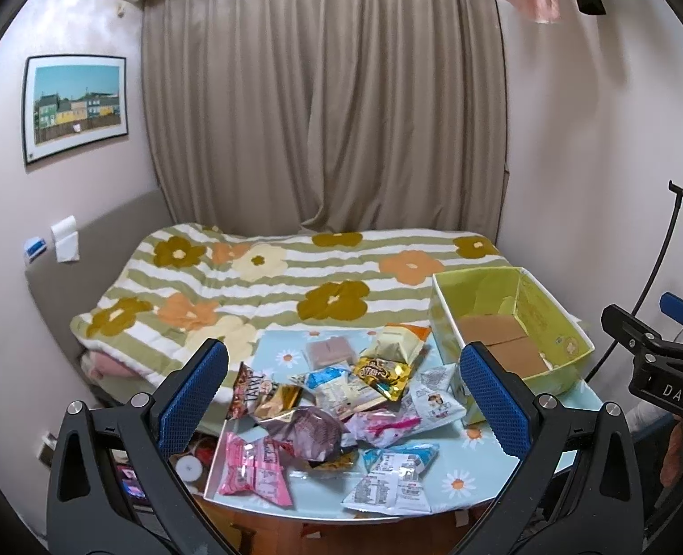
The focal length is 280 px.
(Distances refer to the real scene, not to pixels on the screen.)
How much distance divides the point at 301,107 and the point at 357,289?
101.9 centimetres

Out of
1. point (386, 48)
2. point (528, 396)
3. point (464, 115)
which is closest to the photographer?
point (528, 396)

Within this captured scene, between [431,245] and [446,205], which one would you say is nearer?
[431,245]

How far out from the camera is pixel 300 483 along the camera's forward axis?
324 millimetres

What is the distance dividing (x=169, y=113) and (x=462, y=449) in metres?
1.987

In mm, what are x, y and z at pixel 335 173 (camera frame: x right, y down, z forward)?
(-34, -585, 1479)

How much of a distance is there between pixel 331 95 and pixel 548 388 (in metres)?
1.481

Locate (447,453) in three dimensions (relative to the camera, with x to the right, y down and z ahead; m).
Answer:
(0.166, 0.284, 0.350)

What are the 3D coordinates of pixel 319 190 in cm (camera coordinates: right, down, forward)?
(-12.2, -47.2, 143.6)

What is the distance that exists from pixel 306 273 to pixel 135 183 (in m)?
1.190

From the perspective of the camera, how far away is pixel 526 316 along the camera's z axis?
54.6cm

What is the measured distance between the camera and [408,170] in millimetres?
1468

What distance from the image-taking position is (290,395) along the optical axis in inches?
17.23

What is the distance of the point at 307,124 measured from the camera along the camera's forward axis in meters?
1.319

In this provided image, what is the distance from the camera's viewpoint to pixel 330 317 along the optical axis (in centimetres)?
94.4

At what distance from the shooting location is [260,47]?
106.9cm

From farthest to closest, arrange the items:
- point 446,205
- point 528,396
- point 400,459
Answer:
point 446,205 → point 400,459 → point 528,396

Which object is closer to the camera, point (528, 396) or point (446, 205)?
point (528, 396)

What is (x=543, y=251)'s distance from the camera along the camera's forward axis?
1.066m

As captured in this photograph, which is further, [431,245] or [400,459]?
[431,245]

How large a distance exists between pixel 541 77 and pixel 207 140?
1.877 m

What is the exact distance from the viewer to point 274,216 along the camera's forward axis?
166.3cm

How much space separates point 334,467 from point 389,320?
0.625 m
